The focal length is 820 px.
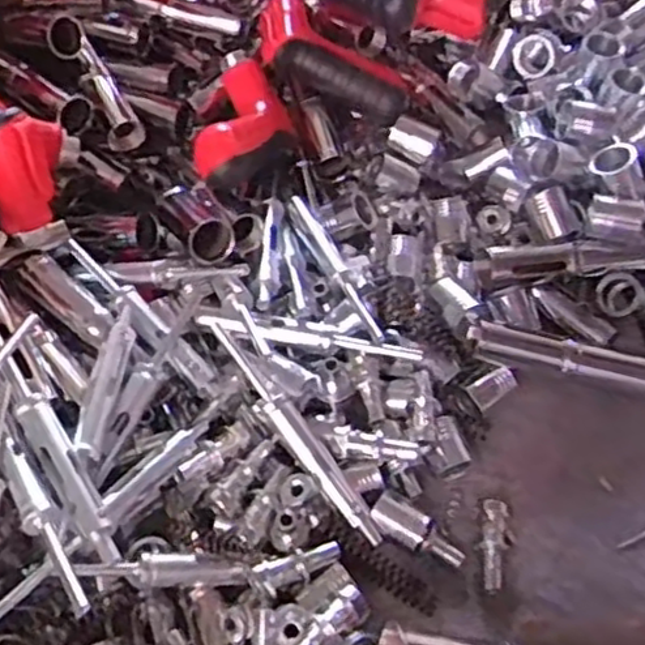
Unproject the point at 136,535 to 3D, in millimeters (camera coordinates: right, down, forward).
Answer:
(-107, 123, 472)

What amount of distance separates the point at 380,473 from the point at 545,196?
0.220 meters

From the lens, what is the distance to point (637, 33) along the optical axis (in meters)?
0.634

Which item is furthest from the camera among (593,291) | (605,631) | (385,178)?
(385,178)

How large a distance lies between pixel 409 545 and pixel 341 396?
0.103 meters

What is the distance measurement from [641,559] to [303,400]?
22.1 cm

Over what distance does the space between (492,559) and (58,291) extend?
0.316m

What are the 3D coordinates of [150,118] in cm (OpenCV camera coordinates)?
(-13.4, -15.9, 64.0)

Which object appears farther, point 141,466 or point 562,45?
point 562,45

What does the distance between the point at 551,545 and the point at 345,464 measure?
0.133m

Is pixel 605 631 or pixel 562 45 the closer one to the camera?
pixel 605 631

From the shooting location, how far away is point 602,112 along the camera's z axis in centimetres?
57.1

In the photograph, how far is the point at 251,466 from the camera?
48.3cm

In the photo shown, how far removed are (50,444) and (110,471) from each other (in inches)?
2.10

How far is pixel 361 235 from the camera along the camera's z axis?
0.599 metres

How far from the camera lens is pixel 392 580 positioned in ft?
1.568

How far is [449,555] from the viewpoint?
48.3 cm

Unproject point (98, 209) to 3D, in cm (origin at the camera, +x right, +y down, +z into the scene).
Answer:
(-16.5, -8.3, 60.6)

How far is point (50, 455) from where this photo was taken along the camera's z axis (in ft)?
1.416

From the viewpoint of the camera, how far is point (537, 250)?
0.547 meters

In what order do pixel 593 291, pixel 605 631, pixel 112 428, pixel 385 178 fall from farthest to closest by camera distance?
pixel 385 178, pixel 593 291, pixel 112 428, pixel 605 631

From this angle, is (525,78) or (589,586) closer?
(589,586)

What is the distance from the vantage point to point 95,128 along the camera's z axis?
1.969ft
